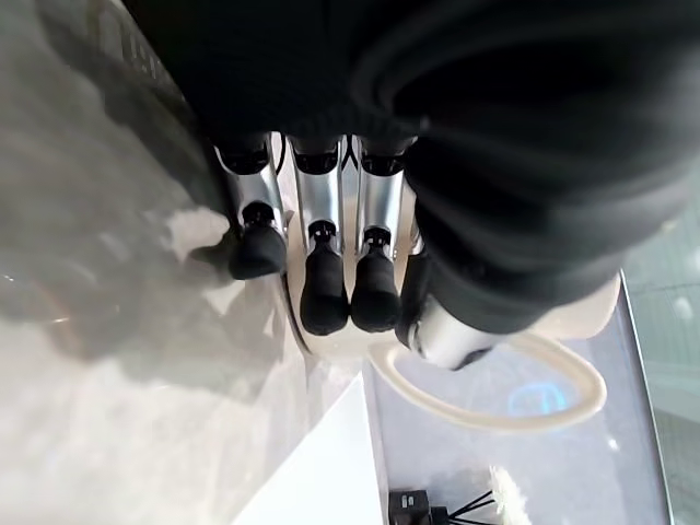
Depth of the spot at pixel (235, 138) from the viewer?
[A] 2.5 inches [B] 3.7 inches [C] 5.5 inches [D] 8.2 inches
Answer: B
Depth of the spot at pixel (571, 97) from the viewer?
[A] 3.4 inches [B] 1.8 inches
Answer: B
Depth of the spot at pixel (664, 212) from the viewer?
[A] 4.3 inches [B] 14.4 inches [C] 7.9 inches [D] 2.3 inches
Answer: D
